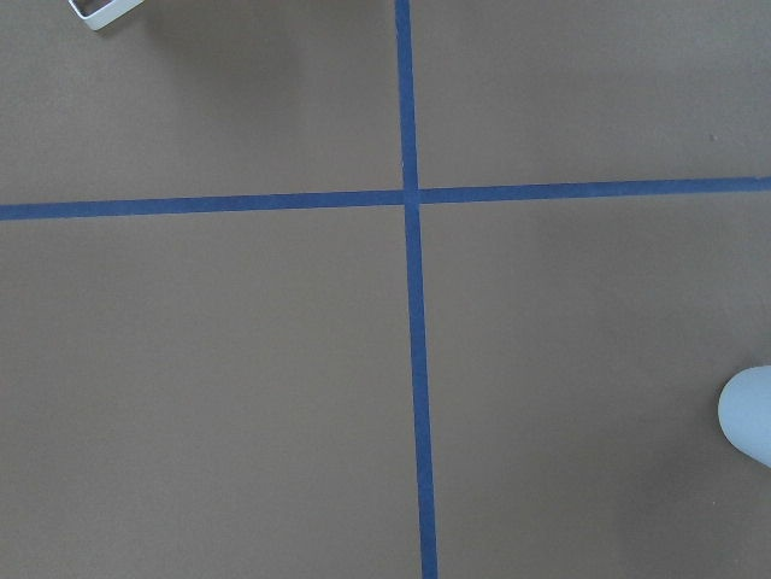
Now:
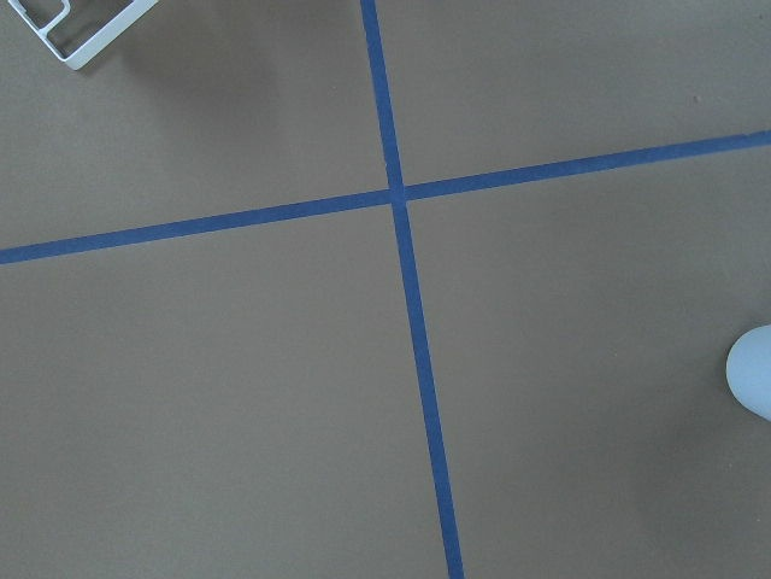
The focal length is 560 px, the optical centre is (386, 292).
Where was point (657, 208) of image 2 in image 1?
[665, 239]
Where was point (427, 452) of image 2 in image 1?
[413, 461]
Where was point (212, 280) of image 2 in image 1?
[212, 261]
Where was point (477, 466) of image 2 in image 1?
[463, 479]
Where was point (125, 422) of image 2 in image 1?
[103, 399]
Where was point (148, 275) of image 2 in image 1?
[145, 249]
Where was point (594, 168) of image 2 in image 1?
[608, 193]
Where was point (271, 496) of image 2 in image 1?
[248, 491]
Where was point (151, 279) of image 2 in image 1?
[148, 253]
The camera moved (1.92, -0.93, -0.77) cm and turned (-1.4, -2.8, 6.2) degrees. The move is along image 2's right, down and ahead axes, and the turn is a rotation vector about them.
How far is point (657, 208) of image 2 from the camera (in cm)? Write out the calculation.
In image 1: (665, 239)
Lens distortion: small
Corrected for the turn = (665, 239) rotated by (1.4, 2.8, -6.2) degrees = (693, 191)
Shift in x = 693 - 657 = 36 px
Pixels from centre = 693 - 386 = 307 px
Depth = (focal length * move right - pixels from centre * move ahead) / shift = (560 * 1.92 - 307 * (-0.77)) / 36 = (1075.2 - (-236.39)) / 36 = 1311.59 / 36 = 36.4 cm
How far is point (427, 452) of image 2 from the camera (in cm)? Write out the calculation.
In image 1: (413, 461)
Lens distortion: small
Corrected for the turn = (413, 461) rotated by (1.4, 2.8, -6.2) degrees = (458, 442)
Shift in x = 458 - 427 = 31 px
Pixels from centre = 458 - 386 = 72 px
Depth = (focal length * move right - pixels from centre * move ahead) / shift = (560 * 1.92 - 72 * (-0.77)) / 31 = (1075.2 - (-55.44)) / 31 = 1130.64 / 31 = 36.5 cm
